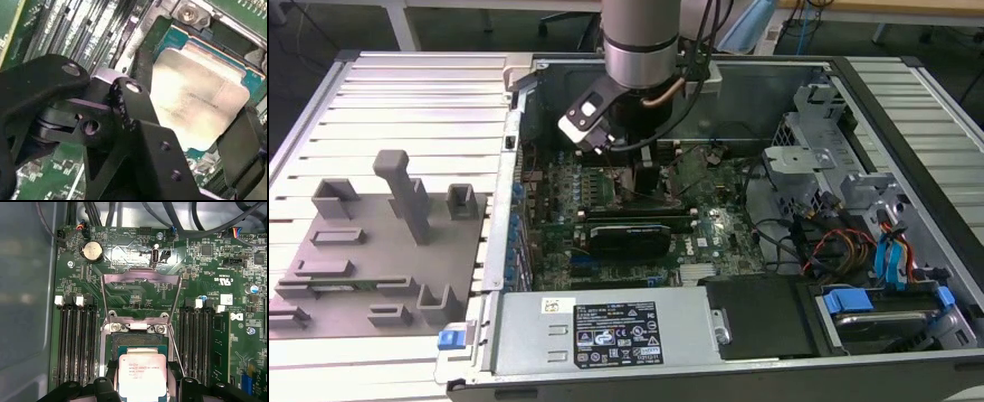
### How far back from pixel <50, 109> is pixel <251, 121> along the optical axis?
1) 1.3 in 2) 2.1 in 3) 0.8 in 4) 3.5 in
1

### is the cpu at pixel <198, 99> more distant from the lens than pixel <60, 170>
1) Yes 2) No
2

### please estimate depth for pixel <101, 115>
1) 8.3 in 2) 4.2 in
2

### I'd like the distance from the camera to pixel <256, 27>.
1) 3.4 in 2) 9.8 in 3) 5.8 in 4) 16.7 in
3

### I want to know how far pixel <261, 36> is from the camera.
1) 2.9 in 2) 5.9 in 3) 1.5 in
2

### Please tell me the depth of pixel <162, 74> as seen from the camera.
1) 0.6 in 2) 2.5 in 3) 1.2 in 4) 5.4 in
4

